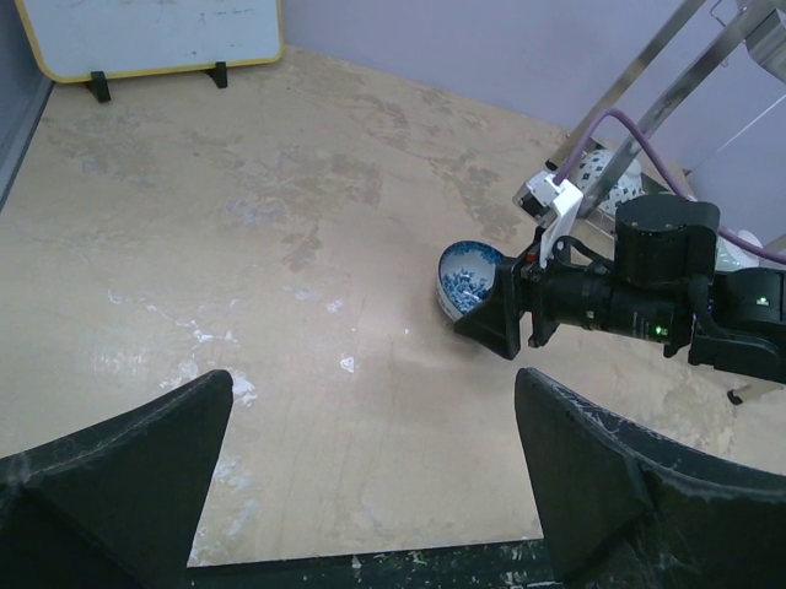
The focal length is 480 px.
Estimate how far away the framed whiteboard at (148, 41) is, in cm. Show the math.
Real size ≈ 29.5 cm
Endpoints: (31, 41), (283, 41)
Apparent size = 283 - 31 = 252 px
Depth = focal length · real size / apparent size = 480 · 29.5 / 252 = 56.2 cm
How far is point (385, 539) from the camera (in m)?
0.434
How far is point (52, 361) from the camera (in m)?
0.403
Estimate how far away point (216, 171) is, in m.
0.562
